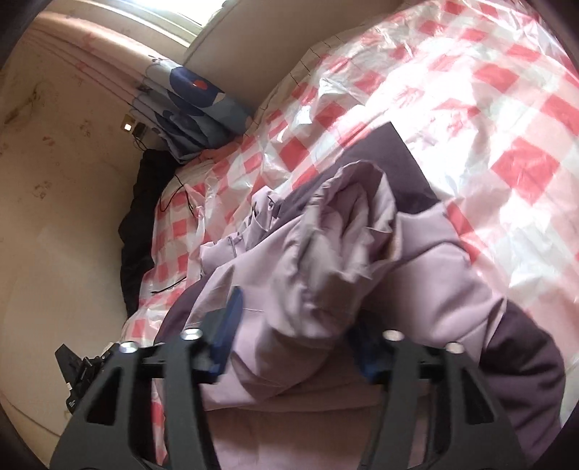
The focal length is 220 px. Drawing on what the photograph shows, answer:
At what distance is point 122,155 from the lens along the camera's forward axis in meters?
0.906

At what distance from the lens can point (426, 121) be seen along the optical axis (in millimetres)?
196

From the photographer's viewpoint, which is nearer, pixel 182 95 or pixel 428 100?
pixel 428 100

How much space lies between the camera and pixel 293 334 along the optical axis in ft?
0.273

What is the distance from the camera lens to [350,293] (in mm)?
77

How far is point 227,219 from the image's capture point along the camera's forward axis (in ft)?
1.708

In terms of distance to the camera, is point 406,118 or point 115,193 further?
point 115,193

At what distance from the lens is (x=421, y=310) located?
3.85 inches

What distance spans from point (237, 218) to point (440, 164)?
40.6cm

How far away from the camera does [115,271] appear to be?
754 mm

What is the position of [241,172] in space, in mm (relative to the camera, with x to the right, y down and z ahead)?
(-121, -162, 541)

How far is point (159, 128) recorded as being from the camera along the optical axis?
683 mm

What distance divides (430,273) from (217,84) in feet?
2.915

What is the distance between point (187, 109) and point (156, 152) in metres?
0.276

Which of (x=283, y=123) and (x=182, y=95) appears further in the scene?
(x=182, y=95)

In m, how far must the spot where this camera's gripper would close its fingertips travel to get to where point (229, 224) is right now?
0.411

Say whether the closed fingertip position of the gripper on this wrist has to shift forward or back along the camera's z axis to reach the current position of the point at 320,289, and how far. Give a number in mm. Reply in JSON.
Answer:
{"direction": "back", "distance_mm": 50}

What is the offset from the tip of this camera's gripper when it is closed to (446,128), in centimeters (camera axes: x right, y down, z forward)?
(16.4, -15.0, 4.1)

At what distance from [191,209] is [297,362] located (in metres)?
0.644

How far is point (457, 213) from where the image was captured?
13.8 centimetres

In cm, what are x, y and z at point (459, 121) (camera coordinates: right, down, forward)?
(17.7, -12.0, 15.9)

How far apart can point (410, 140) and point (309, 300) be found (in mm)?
221

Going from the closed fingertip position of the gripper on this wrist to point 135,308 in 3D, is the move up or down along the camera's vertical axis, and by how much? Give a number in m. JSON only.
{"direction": "down", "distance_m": 0.212}

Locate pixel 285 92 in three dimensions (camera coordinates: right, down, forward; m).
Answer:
(-0.011, -0.440, 0.580)

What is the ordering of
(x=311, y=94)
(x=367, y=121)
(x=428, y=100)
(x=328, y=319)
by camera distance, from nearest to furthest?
1. (x=328, y=319)
2. (x=428, y=100)
3. (x=367, y=121)
4. (x=311, y=94)

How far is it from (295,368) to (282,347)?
17mm

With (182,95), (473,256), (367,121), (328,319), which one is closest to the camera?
(328,319)
